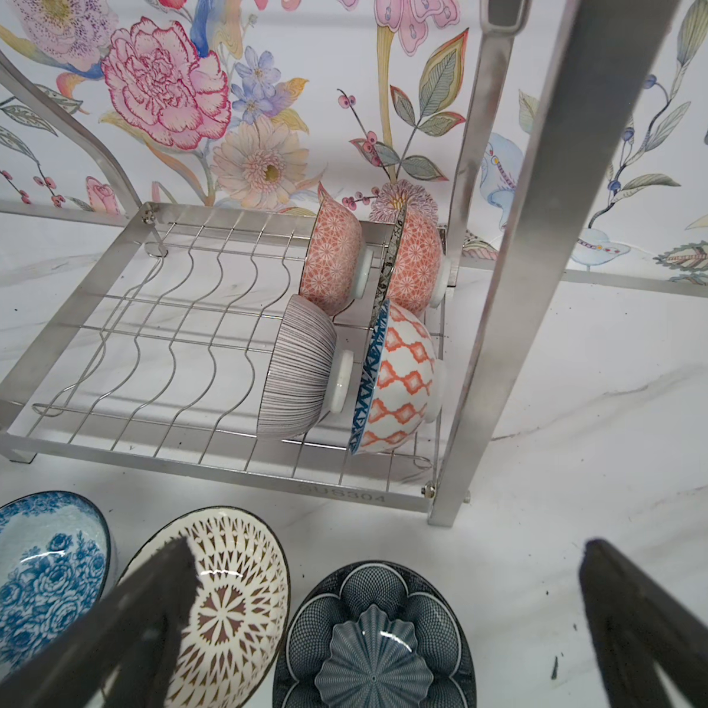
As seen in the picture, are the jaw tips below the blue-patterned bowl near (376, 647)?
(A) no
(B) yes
(A) no
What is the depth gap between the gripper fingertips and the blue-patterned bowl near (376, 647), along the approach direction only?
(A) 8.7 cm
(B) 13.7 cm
(A) 8.7 cm
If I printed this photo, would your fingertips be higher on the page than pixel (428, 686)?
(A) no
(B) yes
(B) yes
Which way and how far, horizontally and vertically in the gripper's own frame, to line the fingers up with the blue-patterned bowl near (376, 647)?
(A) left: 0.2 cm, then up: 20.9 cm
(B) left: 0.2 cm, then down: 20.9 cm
(B) left: 0.2 cm, then down: 20.9 cm
